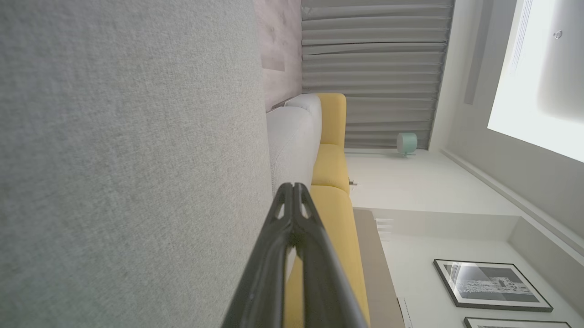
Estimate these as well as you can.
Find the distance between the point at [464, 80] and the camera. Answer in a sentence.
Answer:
The camera is separated from the point at [464, 80] by 3.08 m.
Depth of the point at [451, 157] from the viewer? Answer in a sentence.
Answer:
Looking through the camera, the point at [451, 157] is about 3.19 m away.
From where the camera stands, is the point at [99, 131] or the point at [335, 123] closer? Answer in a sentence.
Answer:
Weighing the point at [99, 131] against the point at [335, 123] for camera distance, the nearer is the point at [99, 131].
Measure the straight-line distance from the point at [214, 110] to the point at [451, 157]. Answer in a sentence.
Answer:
The direct distance between the point at [214, 110] and the point at [451, 157] works out to 3.83 m.
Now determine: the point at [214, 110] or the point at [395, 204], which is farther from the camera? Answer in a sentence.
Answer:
Given the point at [214, 110] and the point at [395, 204], the farther one from the lens is the point at [395, 204].
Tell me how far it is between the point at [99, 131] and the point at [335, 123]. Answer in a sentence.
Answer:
In the real scene, the point at [99, 131] and the point at [335, 123] are separated by 2.84 m, point to point.
